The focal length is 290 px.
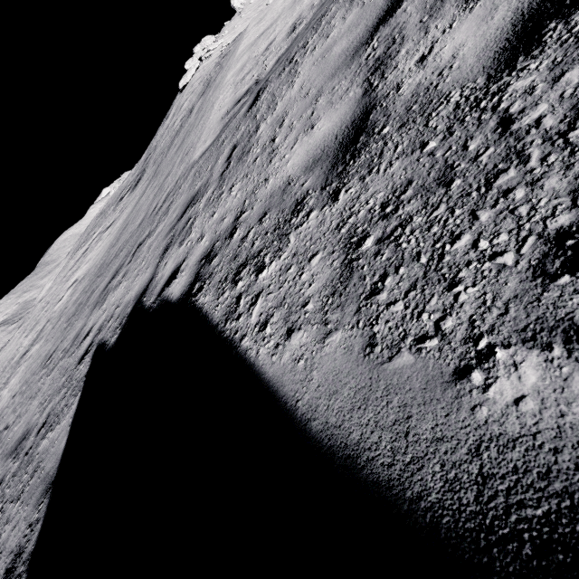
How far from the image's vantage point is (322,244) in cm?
180

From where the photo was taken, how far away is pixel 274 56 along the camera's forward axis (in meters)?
7.50

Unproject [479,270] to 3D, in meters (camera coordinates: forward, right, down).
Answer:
(1.00, 0.66, -0.07)

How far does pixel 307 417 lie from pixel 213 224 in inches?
122

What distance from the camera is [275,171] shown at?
3.05 meters

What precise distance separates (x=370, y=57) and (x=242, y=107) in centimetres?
481

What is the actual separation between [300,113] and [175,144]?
12866 mm

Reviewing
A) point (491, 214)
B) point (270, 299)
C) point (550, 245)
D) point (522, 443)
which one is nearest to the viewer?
point (522, 443)

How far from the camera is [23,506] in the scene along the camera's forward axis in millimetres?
3648

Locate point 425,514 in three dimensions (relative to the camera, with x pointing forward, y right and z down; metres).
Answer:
(0.77, 0.36, 0.60)

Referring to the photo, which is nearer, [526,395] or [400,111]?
[526,395]

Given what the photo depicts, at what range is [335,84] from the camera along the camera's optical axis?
115 inches

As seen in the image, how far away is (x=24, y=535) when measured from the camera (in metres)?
3.06

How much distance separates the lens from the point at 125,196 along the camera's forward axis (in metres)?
22.3

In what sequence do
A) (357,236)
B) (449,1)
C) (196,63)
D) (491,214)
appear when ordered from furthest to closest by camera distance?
(196,63)
(449,1)
(357,236)
(491,214)

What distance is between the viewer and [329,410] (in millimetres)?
1156

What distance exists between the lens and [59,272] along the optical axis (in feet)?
122

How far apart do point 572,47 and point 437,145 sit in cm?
57

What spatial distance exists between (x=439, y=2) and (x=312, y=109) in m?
1.27

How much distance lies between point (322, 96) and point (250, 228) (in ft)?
5.27

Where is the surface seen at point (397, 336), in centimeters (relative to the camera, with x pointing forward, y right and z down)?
(110, 41, 18)

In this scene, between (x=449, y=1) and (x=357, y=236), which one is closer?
(x=357, y=236)
